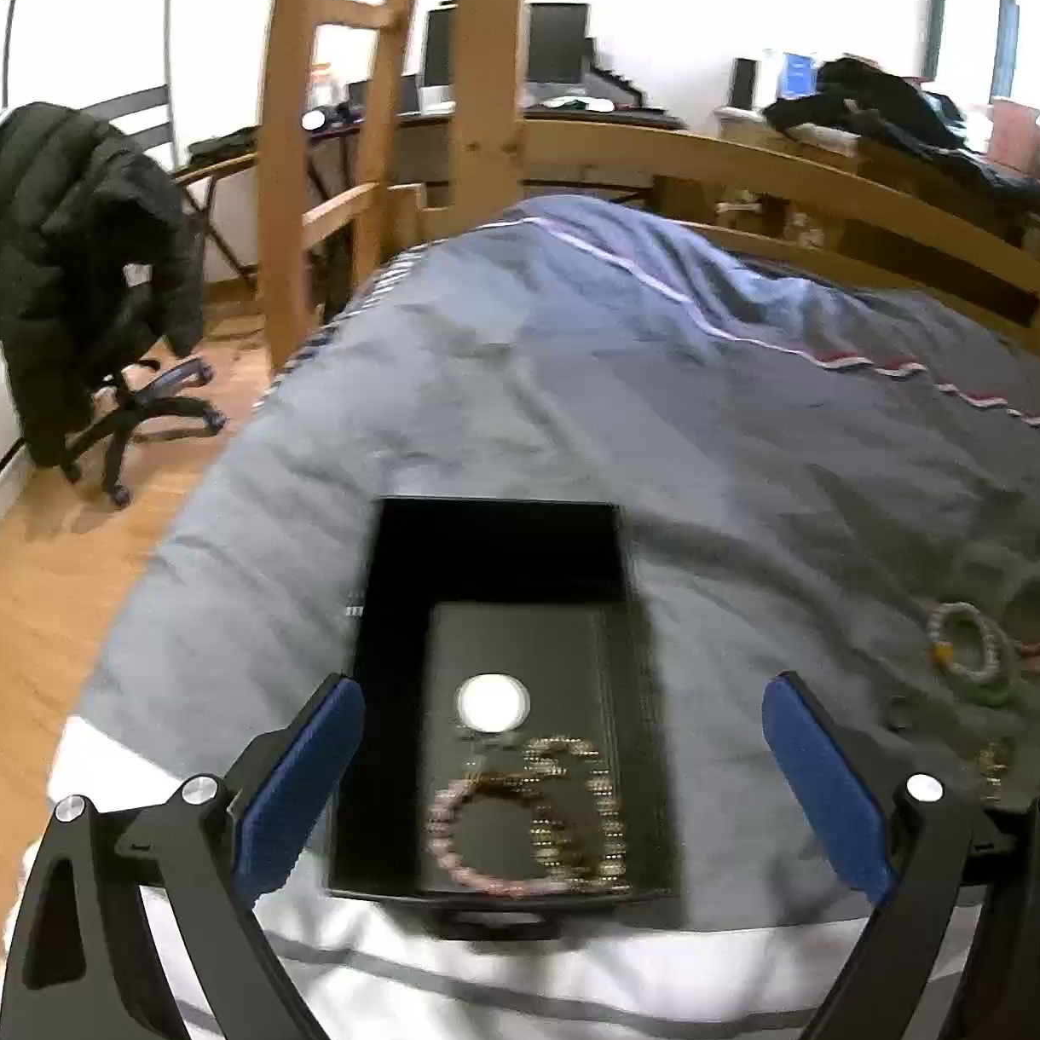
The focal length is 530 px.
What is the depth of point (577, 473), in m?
0.314
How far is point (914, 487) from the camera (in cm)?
33.9
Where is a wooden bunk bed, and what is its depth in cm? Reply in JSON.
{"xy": [785, 170], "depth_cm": 57.5}
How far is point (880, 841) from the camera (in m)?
0.060
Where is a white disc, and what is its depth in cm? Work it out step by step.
Position in the image: (491, 701)
Opposite edges: (455, 704), (529, 704)
Size in the image = 529 − 455 = 74 px
Actual size ≈ 3.6 cm
Distance from the camera = focal length × actual size ÷ size in the image = 530 × 3.6 ÷ 74 = 25.8 cm
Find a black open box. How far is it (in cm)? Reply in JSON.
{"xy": [401, 622], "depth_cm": 25.7}
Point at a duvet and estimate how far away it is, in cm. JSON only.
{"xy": [657, 418], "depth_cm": 35.5}
